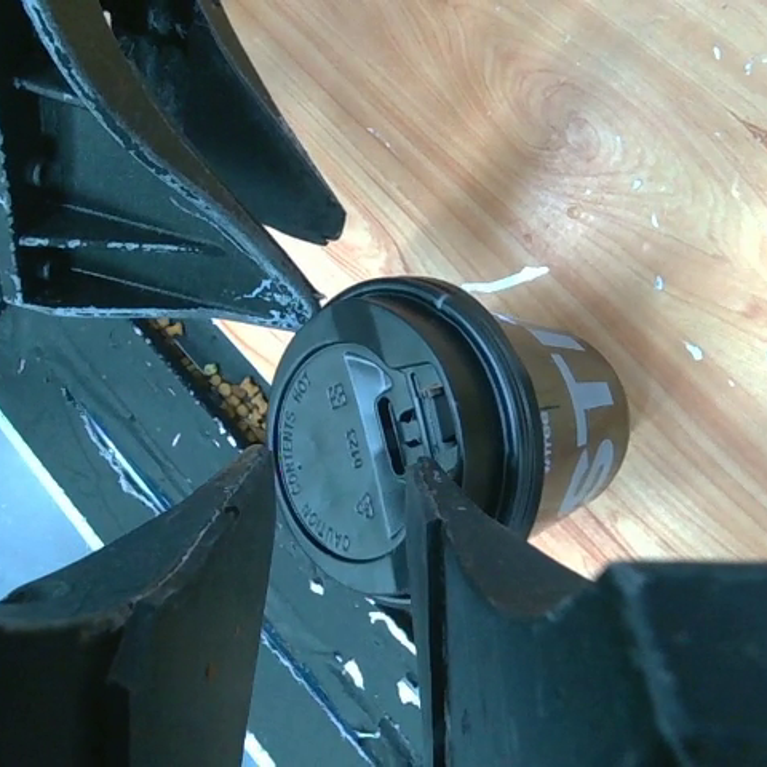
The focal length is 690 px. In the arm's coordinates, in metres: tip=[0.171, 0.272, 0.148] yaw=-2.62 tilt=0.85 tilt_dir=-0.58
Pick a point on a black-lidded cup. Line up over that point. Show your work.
Black-lidded cup: at (416, 379)
Going straight down, the gripper lands at: (382, 441)
Gap right in the image ≈ 0.008 m
Gap up in the image ≈ 0.015 m
Image right, in the arm's axes = (cos(yaw), sin(yaw)) = (cos(-2.62), sin(-2.62)) = (-0.867, -0.498)
Image up, in the arm's axes = (-sin(yaw), cos(yaw)) = (0.498, -0.867)
Move = gap right · image right + gap up · image up = 0.008 · (-0.867, -0.498) + 0.015 · (0.498, -0.867) = (0.001, -0.017) m
New position = tip + move = (0.171, 0.272) + (0.001, -0.017) = (0.172, 0.255) m
Length of the move = √(0.001² + (-0.017)²) = 0.017 m
Already lined up (within 0.02 m)? 0.017 < 0.02, so yes
